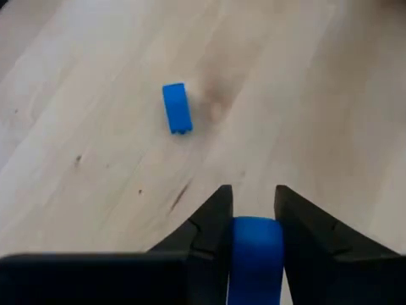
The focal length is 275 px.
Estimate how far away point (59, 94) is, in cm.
23.4
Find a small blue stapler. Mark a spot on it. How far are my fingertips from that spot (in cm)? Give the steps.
Where the fingertips would meet: at (258, 200), depth: about 10.9 cm
Small blue stapler: at (256, 244), depth: about 8.1 cm
Ahead = object depth - fingertip depth = 8.1 - 10.9 = -2.8 cm
Right of the fingertips: about -0.3 cm
Down from the fingertips: about 0.8 cm
Distance = sqrt(ahead^2 + right^2 + down^2) = sqrt((-2.8)^2 + (-0.3)^2 + 0.8^2) = 2.9 cm
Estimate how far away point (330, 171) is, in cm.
22.6
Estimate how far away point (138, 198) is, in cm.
21.6
